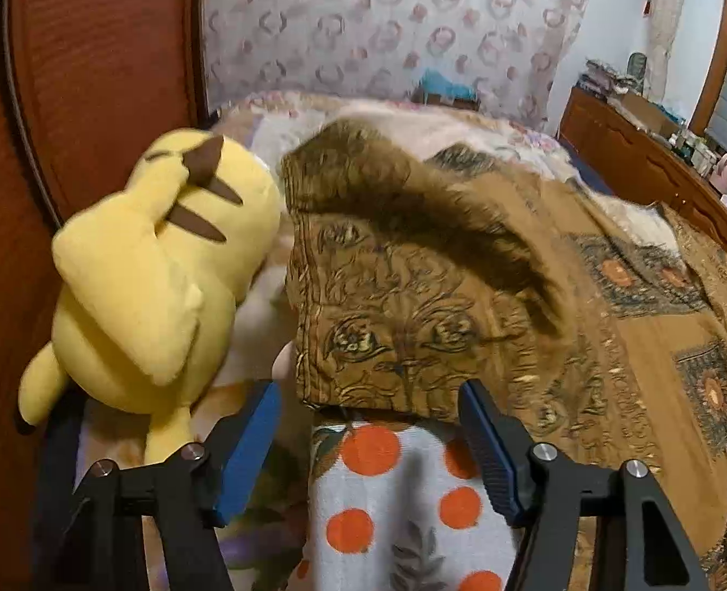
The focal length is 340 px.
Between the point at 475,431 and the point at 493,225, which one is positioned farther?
the point at 493,225

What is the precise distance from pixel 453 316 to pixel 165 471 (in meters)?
0.129

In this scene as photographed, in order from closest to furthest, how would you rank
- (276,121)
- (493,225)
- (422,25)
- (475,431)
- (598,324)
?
(475,431), (493,225), (598,324), (276,121), (422,25)

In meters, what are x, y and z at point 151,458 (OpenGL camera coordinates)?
(-0.230, -0.174, -0.280)

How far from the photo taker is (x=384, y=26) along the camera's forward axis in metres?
1.417

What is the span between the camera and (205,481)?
65 millimetres

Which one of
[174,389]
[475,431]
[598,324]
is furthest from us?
[174,389]

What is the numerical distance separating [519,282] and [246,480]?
5.88 inches

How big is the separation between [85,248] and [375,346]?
0.913 feet

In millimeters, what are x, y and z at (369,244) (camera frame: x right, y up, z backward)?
(3, 28, -182)

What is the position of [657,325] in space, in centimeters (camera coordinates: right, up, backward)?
(24.0, -2.2, -19.6)

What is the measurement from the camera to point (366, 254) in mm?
179

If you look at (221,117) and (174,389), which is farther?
(221,117)

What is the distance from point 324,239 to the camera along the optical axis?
19.1cm

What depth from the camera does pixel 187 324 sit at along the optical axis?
0.934ft

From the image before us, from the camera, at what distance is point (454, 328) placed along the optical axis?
147mm

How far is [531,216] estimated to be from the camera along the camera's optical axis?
21.5 centimetres

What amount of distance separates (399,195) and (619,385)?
0.582 feet

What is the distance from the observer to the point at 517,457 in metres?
0.071

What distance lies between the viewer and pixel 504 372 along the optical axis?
14.2 centimetres

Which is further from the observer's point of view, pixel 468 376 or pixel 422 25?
pixel 422 25

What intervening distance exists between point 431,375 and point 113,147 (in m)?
0.783

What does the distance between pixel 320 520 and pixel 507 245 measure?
6.09 inches
